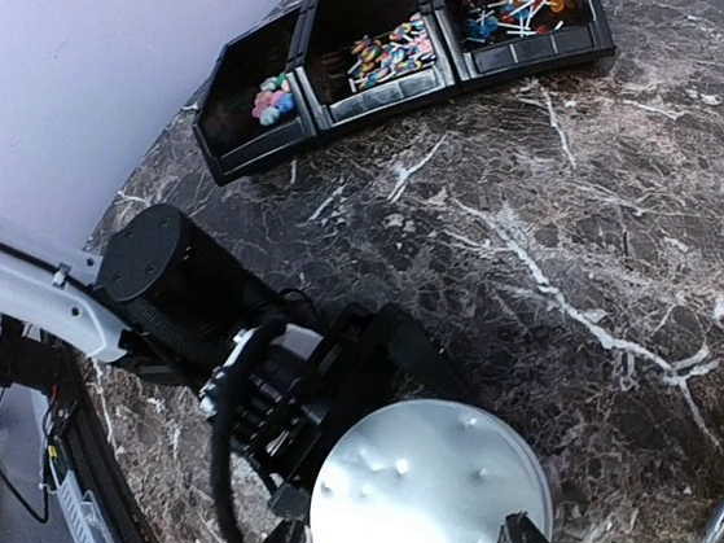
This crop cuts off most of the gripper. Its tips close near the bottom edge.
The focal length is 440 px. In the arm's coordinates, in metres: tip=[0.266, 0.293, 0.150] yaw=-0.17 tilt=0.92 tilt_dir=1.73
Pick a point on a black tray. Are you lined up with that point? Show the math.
Black tray: pixel (260, 145)
Where the gripper would land, going straight down: (457, 524)
Error right in the picture ~ -0.180 m
Error up in the picture ~ 0.289 m
Picture right, in the arm's axes = (cos(yaw), sin(yaw)) = (cos(-0.17), sin(-0.17)) = (0.986, -0.169)
Picture up, in the arm's axes = (-sin(yaw), cos(yaw)) = (0.169, 0.986)
Move = error right * picture right + error up * picture up = -0.180 * (0.986, -0.169) + 0.289 * (0.169, 0.986) = (-0.129, 0.315) m
Target = tip + move = (0.266, 0.293) + (-0.129, 0.315) = (0.137, 0.608) m
Distance to move = sqrt((-0.129)**2 + 0.315**2) = 0.340 m
Lined up (within 0.02 m)? 0.340 >= 0.02, so no
